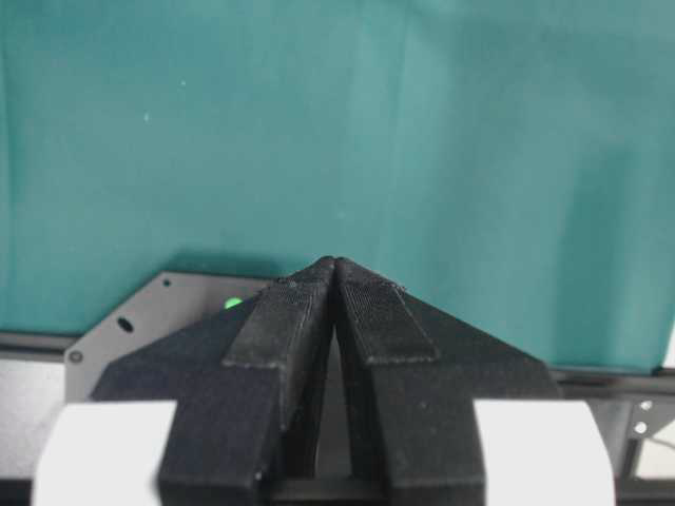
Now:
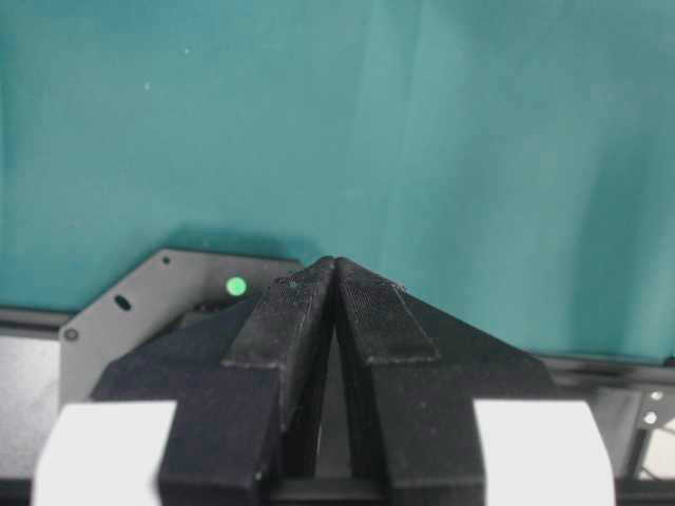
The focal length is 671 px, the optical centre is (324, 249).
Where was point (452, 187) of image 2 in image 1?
[440, 206]
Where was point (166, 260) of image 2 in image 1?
[166, 283]
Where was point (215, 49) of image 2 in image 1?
[210, 80]
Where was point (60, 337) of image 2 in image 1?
[65, 360]
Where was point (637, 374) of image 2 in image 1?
[626, 384]
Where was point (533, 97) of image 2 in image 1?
[513, 120]
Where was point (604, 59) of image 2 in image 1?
[580, 82]
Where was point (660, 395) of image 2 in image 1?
[650, 405]
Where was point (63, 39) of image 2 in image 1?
[66, 75]
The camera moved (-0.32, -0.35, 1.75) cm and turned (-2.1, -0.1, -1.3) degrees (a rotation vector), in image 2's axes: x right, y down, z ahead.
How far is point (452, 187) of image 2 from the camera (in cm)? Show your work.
Same point in image 1: (440, 206)
Lens distortion: small
With the camera's turn undone = (440, 206) rotated by (2.1, 0.1, 1.3) degrees = (443, 184)
Disparity in x = 443 - 452 = -9 px, too small to triangulate
Estimated depth: about 42.6 cm
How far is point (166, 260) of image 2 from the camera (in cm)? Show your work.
Same point in image 1: (166, 283)
Lens distortion: small
With the camera's turn undone = (166, 283) rotated by (2.1, 0.1, 1.3) degrees = (167, 255)
Disparity in y = 255 - 260 = -5 px, too small to triangulate
Estimated depth: about 42.6 cm
